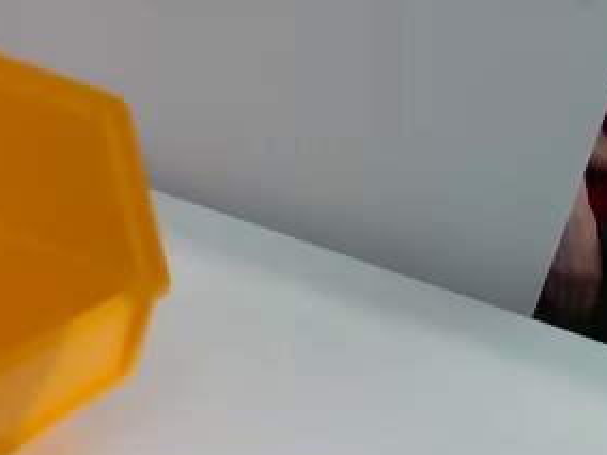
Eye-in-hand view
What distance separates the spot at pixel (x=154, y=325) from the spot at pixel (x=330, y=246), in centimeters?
24.1 cm
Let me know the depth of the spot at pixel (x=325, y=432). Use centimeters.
53.7 cm
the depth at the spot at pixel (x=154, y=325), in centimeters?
59.4 cm
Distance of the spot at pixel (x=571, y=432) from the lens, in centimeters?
61.2 cm
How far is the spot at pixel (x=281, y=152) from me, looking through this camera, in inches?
31.9 in
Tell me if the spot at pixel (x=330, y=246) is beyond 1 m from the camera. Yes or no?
no
